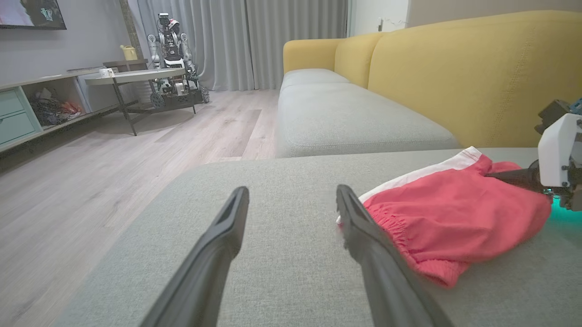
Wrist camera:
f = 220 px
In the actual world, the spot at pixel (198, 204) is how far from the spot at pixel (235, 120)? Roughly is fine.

~1.9 m.

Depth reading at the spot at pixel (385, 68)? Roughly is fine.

~1.3 m.

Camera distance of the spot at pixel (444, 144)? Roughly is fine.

~0.7 m.

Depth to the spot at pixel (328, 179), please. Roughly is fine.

~0.4 m.

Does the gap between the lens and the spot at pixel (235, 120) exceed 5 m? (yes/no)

No.

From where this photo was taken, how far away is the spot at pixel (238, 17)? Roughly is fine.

~3.3 m.

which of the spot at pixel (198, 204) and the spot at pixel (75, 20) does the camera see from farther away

The spot at pixel (75, 20).

